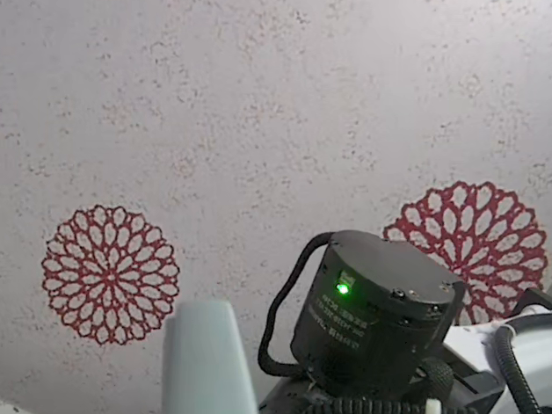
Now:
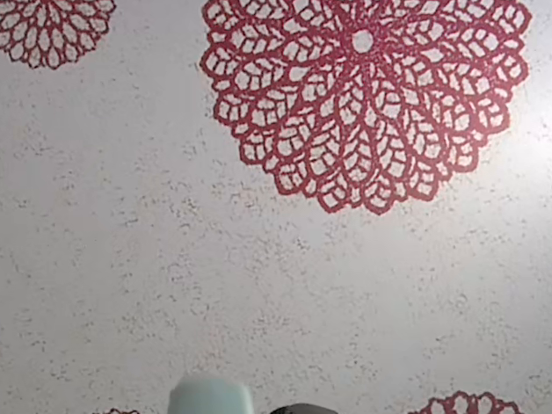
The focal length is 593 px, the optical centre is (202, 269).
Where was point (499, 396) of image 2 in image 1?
[500, 186]
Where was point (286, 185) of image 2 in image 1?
out of view
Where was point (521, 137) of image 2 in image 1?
out of view
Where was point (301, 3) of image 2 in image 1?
out of view
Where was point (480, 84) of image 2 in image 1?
out of view
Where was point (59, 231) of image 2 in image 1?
[24, 3]
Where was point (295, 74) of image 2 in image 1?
out of view
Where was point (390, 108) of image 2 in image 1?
out of view
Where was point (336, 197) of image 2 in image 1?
out of view
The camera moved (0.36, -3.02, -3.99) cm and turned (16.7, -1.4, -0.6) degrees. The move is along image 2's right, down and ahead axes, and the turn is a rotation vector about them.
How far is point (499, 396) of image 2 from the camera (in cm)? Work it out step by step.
Match in image 1: (500, 186)
Lens distortion: small, but non-square pixels can throw off triangulation
Depth by eye ~ 70.1 cm
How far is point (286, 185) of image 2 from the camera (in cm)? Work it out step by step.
Match in image 1: out of view, so can't triangulate
Depth by eye ~ 70.7 cm
